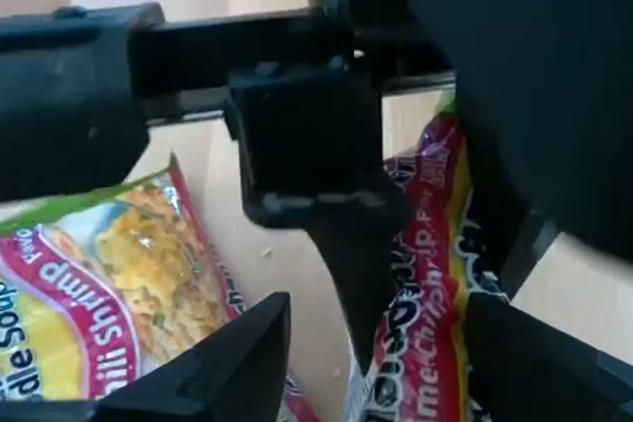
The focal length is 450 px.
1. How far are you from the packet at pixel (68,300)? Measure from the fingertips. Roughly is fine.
13 centimeters.
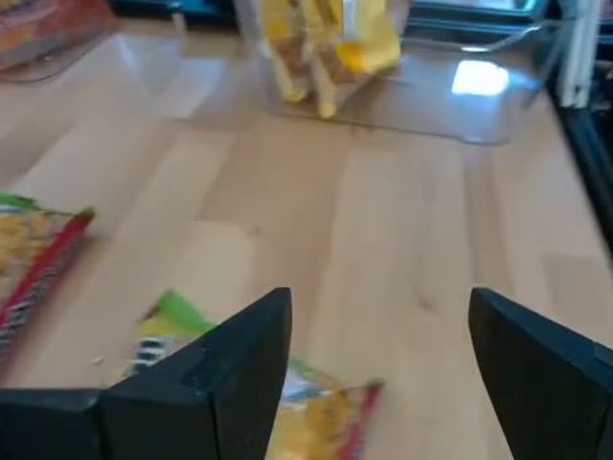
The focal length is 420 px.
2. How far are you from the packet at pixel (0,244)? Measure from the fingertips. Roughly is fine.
23 centimeters.
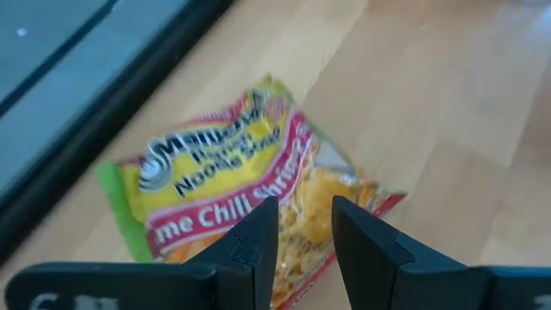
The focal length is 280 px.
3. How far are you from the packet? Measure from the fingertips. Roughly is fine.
6 centimeters.
